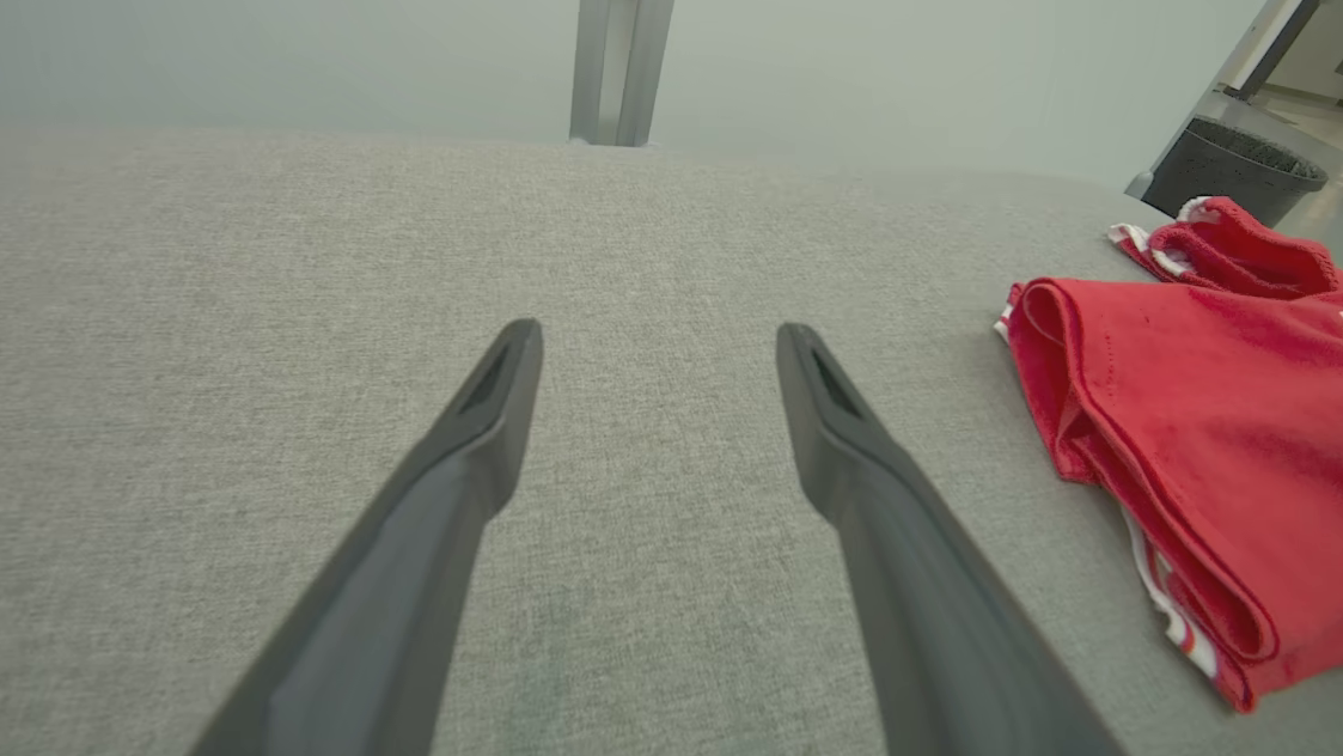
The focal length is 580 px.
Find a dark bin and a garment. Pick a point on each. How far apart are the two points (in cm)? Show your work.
Dark bin: pixel (1224, 162), depth ≈ 100.6 cm
Garment: pixel (1219, 395), depth ≈ 22.3 cm
Difference in the image plane ≈ 85.6 cm
Depth difference = 100.6 − 22.3 = 78.3 cm
Total distance = √(difference in the image plane² + depth difference²) = √(85.6² + 78.3²) = 116.0 cm
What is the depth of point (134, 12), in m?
0.502
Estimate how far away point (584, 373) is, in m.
0.215
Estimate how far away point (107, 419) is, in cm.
16.9
